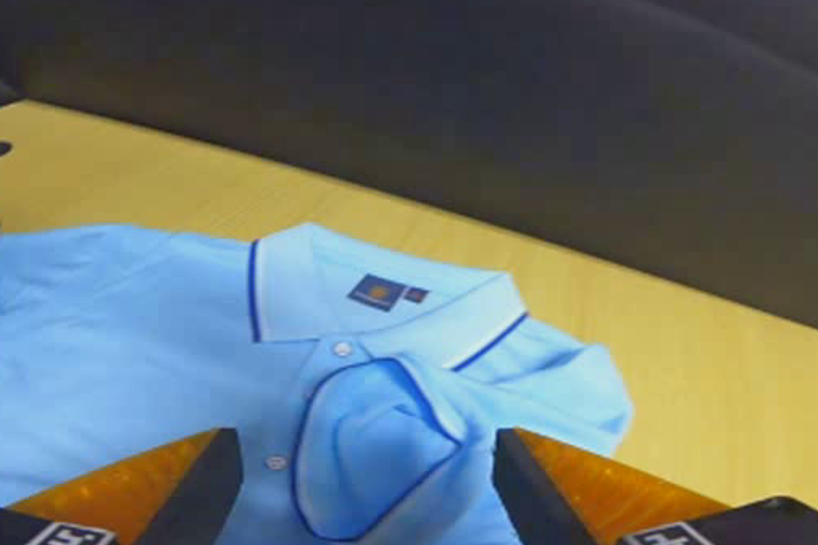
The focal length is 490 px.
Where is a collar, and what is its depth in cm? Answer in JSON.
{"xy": [454, 328], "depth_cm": 29.5}
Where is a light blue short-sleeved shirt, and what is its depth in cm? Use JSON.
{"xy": [95, 341], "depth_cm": 24.0}
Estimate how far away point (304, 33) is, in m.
0.306
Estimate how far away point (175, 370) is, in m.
0.238
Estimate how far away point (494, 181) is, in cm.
36.0
